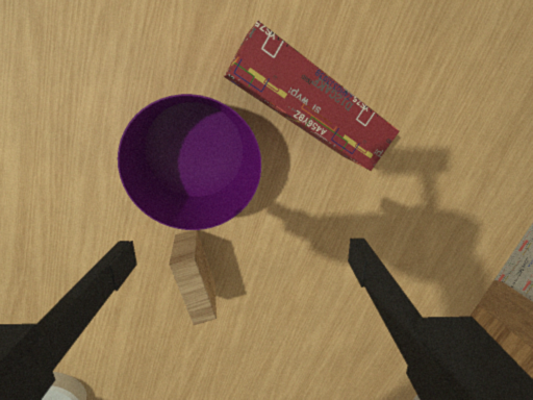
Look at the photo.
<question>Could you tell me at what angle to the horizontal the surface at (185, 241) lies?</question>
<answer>90 deg</answer>
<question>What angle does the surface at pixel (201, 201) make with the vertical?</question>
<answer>14 deg</answer>
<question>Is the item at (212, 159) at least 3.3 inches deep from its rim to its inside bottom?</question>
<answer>nope</answer>
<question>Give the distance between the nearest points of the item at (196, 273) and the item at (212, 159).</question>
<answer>1.2 inches</answer>
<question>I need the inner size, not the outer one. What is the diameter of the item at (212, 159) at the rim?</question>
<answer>4.3 inches</answer>
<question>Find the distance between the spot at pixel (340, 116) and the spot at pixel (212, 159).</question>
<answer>5.1 inches</answer>
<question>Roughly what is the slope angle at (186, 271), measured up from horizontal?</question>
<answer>0 deg</answer>
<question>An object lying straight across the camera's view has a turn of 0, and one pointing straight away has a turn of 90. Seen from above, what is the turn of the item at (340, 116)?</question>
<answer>33 deg</answer>
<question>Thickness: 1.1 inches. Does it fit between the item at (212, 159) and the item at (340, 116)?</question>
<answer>nope</answer>
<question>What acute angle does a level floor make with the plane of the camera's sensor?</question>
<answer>24 deg</answer>
